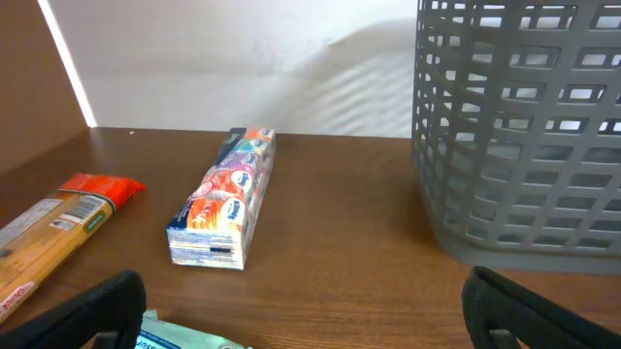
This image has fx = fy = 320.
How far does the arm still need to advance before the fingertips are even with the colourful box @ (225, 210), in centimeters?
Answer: 19.9
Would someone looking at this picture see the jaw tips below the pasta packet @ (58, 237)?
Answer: Yep.
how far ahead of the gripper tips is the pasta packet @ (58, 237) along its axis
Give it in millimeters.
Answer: 195
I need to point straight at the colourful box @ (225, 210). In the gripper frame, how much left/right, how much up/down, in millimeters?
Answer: left: 87; down: 100
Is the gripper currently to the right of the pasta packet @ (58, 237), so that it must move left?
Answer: Yep.
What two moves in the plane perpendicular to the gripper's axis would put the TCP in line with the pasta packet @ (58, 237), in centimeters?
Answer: left: 26.7; down: 13.2
